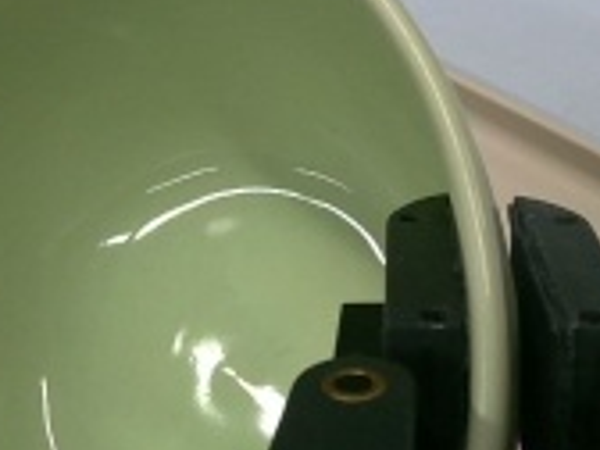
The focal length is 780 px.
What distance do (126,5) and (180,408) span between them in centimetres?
6.6

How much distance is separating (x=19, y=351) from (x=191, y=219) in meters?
0.034

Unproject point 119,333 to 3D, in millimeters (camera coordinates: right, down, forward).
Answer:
(-30, 18, 138)

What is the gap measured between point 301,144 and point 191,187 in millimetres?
25

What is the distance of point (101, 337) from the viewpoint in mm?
137

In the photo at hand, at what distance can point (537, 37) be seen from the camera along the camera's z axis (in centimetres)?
26.3

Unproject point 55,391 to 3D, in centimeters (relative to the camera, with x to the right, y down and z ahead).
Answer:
(-4.0, 2.7, 13.6)

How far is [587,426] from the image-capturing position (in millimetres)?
69

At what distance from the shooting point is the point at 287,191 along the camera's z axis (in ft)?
0.423

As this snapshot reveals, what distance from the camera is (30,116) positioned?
12.3cm

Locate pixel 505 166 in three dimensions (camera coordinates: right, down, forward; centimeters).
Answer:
(6.6, -1.9, 24.1)

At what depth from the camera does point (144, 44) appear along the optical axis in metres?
0.115

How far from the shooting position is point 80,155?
0.425 ft

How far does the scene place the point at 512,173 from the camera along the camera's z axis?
0.239 m

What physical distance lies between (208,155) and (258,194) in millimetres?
10

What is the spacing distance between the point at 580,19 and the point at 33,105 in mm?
202

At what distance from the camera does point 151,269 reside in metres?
0.137

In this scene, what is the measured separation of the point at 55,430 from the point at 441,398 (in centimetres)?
8.7
